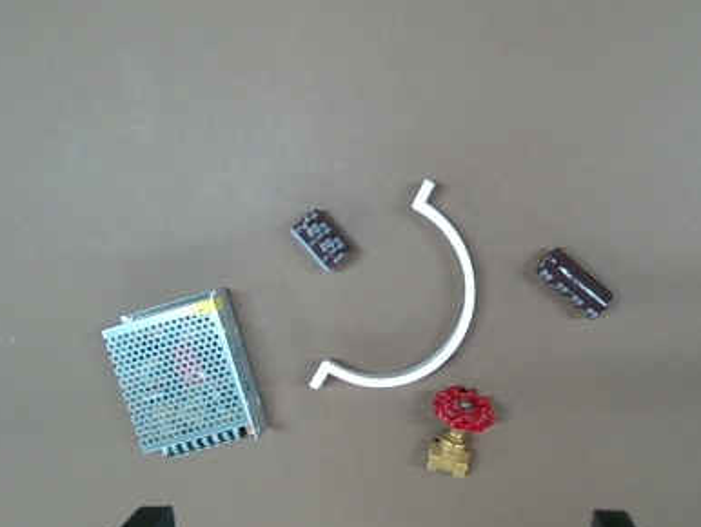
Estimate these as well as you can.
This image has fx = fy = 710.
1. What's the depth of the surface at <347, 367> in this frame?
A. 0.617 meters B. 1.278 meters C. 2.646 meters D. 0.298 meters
A
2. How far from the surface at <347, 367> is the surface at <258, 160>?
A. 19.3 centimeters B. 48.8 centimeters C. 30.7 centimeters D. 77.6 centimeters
A
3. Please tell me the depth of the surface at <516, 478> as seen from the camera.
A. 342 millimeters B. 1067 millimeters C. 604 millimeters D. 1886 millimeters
C
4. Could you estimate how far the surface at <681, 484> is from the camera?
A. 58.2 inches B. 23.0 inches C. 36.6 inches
B
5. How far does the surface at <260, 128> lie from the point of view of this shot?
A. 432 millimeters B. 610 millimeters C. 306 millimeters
B
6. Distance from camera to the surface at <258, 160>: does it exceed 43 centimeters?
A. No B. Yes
B
